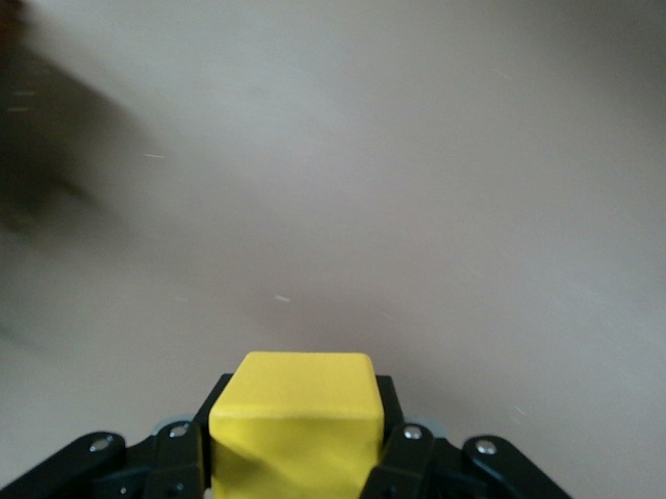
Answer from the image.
* **pixel [651, 217] to the yellow block at [293, 421] straight line (millimetres):** 422
* **the yellow block at [293, 421] camera distance (millimetres):** 111
* **pixel [364, 187] distance from pixel [275, 308] (millimetres):** 148
* **pixel [163, 456] camera depth (millimetres):** 103
